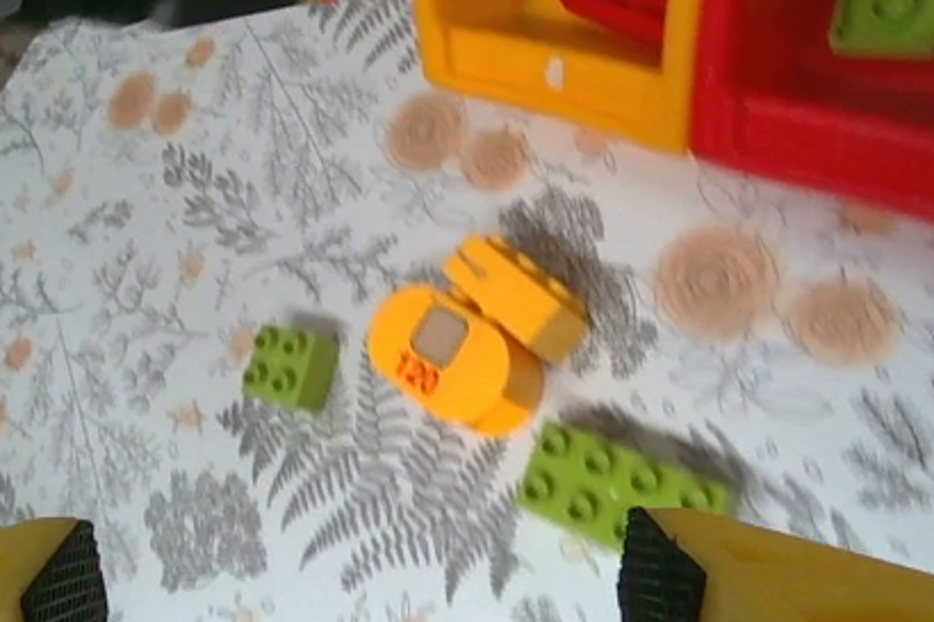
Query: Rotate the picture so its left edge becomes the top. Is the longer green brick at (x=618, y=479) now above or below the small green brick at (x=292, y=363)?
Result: below
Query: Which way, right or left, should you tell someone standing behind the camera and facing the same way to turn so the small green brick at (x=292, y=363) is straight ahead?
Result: left
